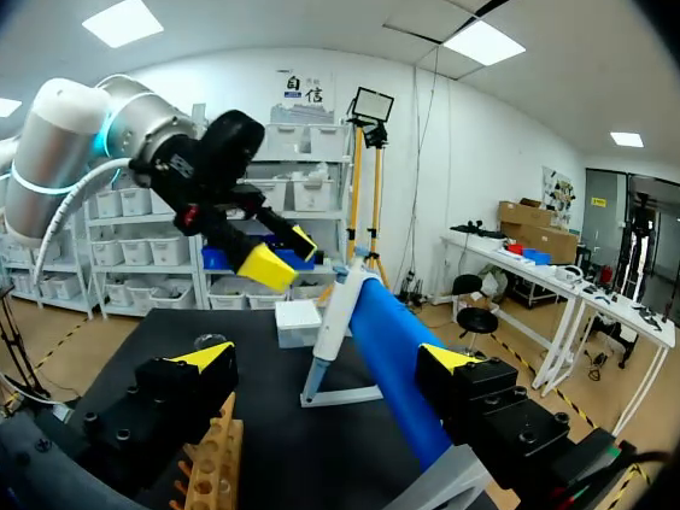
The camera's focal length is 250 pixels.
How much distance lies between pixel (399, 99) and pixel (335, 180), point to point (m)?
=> 1.164m
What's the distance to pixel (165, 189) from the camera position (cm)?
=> 19.2cm
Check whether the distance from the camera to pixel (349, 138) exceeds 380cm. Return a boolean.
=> false
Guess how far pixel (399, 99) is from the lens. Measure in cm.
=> 224.7cm
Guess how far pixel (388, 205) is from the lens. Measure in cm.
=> 248.8cm
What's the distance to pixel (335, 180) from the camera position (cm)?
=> 220.6cm
